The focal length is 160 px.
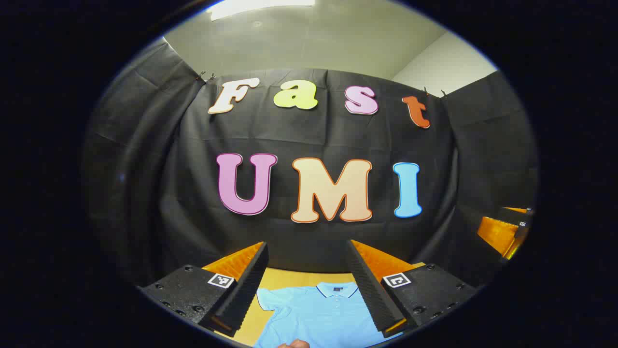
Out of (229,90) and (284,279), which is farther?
(229,90)

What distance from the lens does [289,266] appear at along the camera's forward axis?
0.601 meters

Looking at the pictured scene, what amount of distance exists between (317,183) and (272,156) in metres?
0.228

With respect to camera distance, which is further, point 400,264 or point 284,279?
point 284,279

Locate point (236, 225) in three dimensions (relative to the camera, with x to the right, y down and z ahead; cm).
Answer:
(-32.4, 24.6, 60.8)

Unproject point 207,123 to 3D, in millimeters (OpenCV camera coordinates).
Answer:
(-595, -355, 721)

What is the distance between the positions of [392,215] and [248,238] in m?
0.650

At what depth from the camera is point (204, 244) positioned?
1.987 feet

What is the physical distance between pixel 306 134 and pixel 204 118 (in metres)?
0.660

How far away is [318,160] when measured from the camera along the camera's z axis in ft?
2.120

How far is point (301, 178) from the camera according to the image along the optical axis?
0.628m

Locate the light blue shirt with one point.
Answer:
(321, 316)

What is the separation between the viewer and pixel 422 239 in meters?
0.572

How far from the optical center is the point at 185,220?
608 millimetres

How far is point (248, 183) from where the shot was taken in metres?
0.638

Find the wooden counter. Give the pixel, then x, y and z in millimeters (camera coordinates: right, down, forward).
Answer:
(284, 279), at (-104, 503, 527)

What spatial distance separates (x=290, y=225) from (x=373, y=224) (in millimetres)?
351

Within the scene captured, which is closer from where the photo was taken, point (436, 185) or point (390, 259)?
point (390, 259)

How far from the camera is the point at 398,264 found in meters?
0.085
